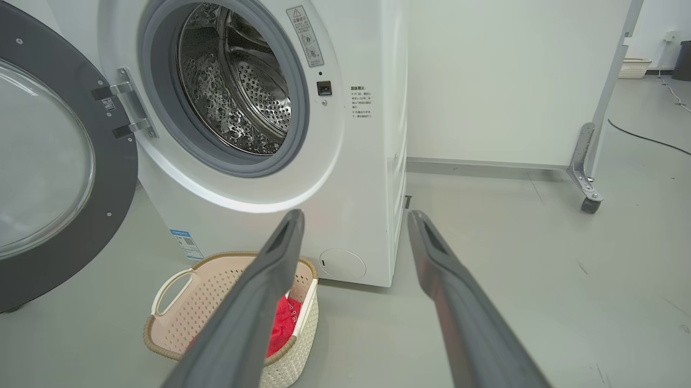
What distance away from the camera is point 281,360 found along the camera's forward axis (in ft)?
1.223

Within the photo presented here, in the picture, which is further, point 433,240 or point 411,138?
point 411,138

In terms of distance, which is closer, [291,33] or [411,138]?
[291,33]

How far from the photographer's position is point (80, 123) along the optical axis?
39.7 centimetres

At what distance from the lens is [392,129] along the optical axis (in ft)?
1.439

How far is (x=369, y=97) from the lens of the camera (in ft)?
1.189

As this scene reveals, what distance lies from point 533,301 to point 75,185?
2.849 ft

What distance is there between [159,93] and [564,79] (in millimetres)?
1001

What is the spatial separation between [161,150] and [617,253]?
1.076 metres

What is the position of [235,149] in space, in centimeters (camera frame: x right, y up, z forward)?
(-23.3, 9.5, 56.9)

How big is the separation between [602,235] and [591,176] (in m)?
0.259

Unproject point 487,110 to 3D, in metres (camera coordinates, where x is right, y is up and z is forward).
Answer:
(0.453, 0.262, 0.831)

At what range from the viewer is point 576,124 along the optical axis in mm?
779

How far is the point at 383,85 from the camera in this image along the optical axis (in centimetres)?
35.3

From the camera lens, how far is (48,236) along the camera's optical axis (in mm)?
371

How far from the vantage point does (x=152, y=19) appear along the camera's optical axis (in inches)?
15.38

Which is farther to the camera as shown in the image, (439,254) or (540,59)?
(540,59)

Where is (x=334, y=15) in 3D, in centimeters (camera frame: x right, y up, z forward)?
(-1.1, 21.7, 32.0)

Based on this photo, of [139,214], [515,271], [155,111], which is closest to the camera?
[155,111]

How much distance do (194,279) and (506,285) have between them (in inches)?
26.27

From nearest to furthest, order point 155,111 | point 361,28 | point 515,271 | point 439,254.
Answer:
point 439,254 → point 361,28 → point 155,111 → point 515,271

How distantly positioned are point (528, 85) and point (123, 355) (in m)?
1.212

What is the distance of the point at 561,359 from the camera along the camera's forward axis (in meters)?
0.445
